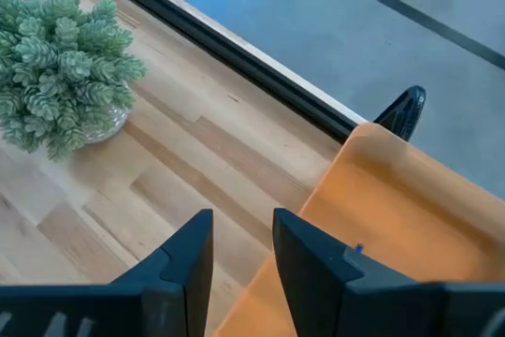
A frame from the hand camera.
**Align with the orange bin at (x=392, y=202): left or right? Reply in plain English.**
Compared with the jaws, the orange bin is off to the right.

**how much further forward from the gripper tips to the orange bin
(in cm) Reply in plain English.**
Ignoring sideways offset, the orange bin is ahead of the fingertips along the tool axis by 18.9 centimetres.

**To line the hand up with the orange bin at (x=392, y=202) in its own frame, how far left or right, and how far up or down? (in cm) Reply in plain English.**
The sideways and vertical offset from the gripper's axis to the orange bin at (x=392, y=202) is 17.1 centimetres to the right and 8.8 centimetres down.

